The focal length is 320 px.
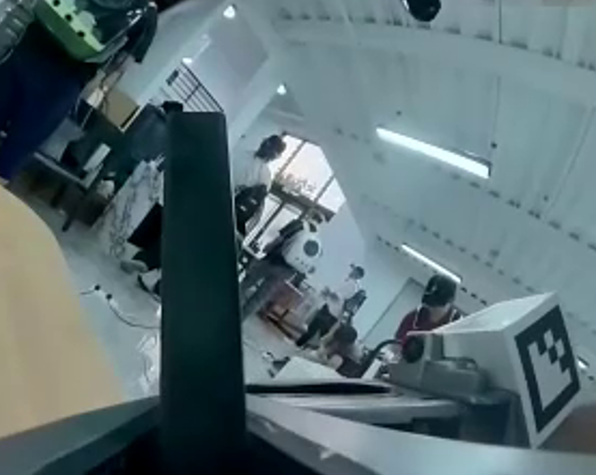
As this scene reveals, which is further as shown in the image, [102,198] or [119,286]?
[102,198]

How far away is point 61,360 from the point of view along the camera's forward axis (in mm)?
326

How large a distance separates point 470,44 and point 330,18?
1.260m

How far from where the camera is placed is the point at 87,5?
0.804m

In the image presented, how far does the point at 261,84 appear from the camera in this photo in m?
3.292

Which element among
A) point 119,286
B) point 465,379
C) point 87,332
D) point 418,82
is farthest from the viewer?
point 418,82

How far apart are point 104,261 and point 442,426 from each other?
93.14 inches

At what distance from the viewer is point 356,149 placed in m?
4.727

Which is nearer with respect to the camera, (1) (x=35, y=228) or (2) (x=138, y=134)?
(1) (x=35, y=228)

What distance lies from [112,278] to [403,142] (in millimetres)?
2914

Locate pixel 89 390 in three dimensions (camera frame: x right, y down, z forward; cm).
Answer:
(-24.9, 19.9, 32.5)

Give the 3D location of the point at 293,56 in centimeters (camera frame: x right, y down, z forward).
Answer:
(3.9, -200.2, 341.9)

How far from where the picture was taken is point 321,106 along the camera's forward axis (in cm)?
418.9

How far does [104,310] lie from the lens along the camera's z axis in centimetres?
143.5

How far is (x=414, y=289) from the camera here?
539.8 cm

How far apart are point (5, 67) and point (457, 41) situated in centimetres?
272.9

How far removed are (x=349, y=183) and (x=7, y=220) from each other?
4967 mm

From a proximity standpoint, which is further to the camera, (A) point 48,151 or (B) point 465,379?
(A) point 48,151

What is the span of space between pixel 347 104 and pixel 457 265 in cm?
312.7

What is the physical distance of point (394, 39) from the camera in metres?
2.403

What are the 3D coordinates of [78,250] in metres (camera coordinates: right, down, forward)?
(-1.429, 0.089, 1.803)

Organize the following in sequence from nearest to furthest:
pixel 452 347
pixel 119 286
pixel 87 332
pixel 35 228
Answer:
1. pixel 452 347
2. pixel 87 332
3. pixel 35 228
4. pixel 119 286

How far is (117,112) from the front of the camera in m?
2.211
